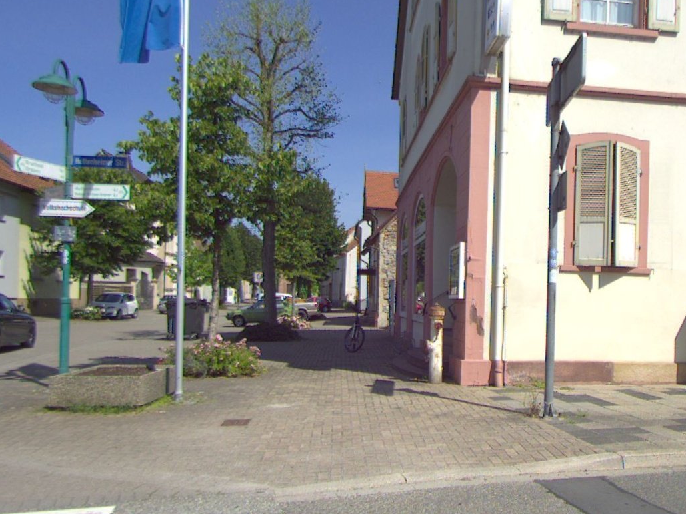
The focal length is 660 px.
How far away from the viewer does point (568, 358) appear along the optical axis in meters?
9.85

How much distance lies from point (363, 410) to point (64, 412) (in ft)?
10.5

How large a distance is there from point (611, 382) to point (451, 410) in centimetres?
353

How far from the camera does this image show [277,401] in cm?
812

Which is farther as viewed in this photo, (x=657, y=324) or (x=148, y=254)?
(x=148, y=254)

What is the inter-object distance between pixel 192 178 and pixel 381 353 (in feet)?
18.5

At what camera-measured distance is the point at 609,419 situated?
6732mm

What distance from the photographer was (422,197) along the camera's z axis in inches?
585

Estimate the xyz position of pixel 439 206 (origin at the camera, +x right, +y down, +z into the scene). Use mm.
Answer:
(2117, -1079, 14319)

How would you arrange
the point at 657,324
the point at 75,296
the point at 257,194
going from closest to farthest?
the point at 657,324 < the point at 257,194 < the point at 75,296

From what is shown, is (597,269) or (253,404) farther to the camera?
(597,269)

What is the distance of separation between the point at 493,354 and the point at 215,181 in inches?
213

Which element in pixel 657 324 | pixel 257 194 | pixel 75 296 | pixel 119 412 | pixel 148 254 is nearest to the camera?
pixel 119 412

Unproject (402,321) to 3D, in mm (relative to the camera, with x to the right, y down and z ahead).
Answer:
(1731, 1782, 18888)

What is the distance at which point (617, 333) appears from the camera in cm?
993

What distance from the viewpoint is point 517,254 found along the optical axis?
392 inches

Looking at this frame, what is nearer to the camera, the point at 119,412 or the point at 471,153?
the point at 119,412

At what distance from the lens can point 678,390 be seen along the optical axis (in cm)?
861

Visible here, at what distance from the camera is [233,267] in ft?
245

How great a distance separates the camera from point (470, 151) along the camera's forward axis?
32.9ft

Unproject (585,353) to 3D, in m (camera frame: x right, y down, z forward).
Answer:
(3.85, 1.47, 9.93)

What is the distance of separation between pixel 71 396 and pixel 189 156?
4.78 m

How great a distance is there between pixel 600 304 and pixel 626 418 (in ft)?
11.2
